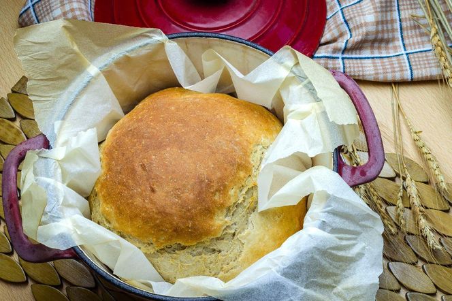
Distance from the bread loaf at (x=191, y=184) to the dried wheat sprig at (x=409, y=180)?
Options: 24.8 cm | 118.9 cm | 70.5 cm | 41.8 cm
24.8 cm

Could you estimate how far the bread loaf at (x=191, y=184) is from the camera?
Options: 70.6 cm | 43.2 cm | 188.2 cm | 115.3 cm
70.6 cm

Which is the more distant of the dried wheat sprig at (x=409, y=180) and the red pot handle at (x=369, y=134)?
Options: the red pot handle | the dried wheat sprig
the dried wheat sprig

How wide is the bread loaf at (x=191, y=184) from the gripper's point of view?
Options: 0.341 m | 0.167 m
0.167 m

